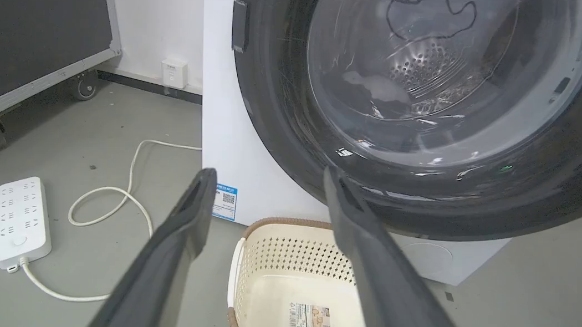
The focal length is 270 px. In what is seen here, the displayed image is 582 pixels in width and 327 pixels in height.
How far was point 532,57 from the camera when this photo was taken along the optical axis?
34.9 cm

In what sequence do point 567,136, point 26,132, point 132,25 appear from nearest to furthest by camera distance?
point 567,136, point 26,132, point 132,25

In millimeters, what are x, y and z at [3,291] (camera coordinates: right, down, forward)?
(-542, 243, 452)

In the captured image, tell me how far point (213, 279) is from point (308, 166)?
0.322m

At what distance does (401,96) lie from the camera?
420mm

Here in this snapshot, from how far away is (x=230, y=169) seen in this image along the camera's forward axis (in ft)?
1.781

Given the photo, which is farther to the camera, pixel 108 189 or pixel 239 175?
pixel 108 189

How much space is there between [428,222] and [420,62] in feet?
0.768

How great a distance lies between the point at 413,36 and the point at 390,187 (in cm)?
21.9

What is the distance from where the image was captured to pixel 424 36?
37.0 cm

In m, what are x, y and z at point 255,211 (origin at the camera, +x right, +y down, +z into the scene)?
(-0.080, 0.109, 0.602)

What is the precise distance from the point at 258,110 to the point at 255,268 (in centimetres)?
33.0

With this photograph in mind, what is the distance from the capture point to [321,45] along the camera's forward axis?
391mm

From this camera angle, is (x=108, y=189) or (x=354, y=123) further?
(x=108, y=189)

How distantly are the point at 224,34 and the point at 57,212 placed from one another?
1.967 feet

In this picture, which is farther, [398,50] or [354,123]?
[354,123]

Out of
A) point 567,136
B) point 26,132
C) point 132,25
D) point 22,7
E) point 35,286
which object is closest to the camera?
point 567,136

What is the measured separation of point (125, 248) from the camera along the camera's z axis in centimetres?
57.0

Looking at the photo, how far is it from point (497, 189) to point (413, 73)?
20.2 cm

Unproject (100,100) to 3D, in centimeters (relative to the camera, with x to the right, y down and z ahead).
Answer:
(-75.9, -25.0, 101.5)

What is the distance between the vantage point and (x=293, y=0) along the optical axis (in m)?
0.338

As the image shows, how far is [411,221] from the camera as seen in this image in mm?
421

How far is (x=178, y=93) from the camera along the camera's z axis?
3.677 feet
